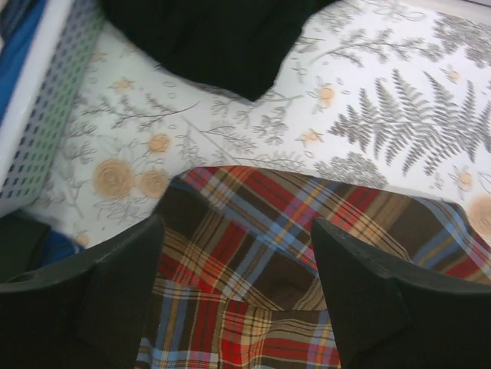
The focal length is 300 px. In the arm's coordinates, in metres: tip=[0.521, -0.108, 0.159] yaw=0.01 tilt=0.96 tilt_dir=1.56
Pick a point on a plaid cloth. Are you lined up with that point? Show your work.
Plaid cloth: pixel (253, 208)
Where the gripper would land, going straight down: (234, 218)
Error right in the picture ~ 0.016 m
Error up in the picture ~ 0.008 m
Picture right, in the arm's axes = (cos(yaw), sin(yaw)) = (cos(0.01), sin(0.01)) = (1.000, 0.010)
Picture up, in the arm's axes = (-sin(yaw), cos(yaw)) = (-0.010, 1.000)
Move = error right * picture right + error up * picture up = 0.016 * (1.000, 0.010) + 0.008 * (-0.010, 1.000) = (0.016, 0.008) m
Target = tip + move = (0.521, -0.108) + (0.016, 0.008) = (0.537, -0.100) m
Distance to move = sqrt(0.016**2 + 0.008**2) = 0.018 m
Lined up (within 0.02 m)? 0.018 < 0.02, so yes
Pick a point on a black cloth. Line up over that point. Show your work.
Black cloth: pixel (208, 39)
Where the gripper would land, going straight down: (234, 218)
Error right in the picture ~ -0.024 m
Error up in the picture ~ 0.149 m
Picture right, in the arm's axes = (cos(yaw), sin(yaw)) = (cos(0.01), sin(0.01)) = (1.000, 0.010)
Picture up, in the arm's axes = (-sin(yaw), cos(yaw)) = (-0.010, 1.000)
Move = error right * picture right + error up * picture up = -0.024 * (1.000, 0.010) + 0.149 * (-0.010, 1.000) = (-0.025, 0.149) m
Target = tip + move = (0.521, -0.108) + (-0.025, 0.149) = (0.496, 0.041) m
Distance to move = sqrt((-0.025)**2 + 0.149**2) = 0.151 m
Lined up before moving (within 0.02 m)? 0.151 >= 0.02, so no
